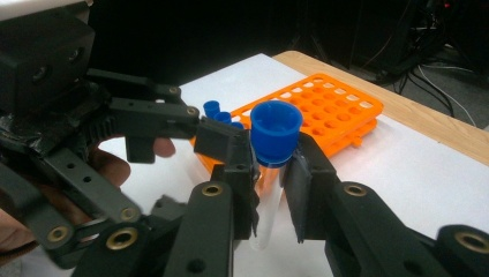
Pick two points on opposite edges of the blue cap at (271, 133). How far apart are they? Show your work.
True size ≈ 1.3 cm
Edge pixels: (250, 133), (298, 133)
Size in pixels = 298 - 250 = 48 px
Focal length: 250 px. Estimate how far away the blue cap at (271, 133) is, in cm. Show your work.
Depth = focal length × true size / size in pixels = 250 × 1.3 / 48 = 6.8 cm
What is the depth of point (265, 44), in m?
1.452
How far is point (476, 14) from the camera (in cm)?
139.6
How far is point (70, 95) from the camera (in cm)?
13.4
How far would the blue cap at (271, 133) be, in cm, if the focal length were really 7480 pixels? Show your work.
Depth = focal length × true size / size in pixels = 7480 × 1.3 / 48 = 202.6 cm
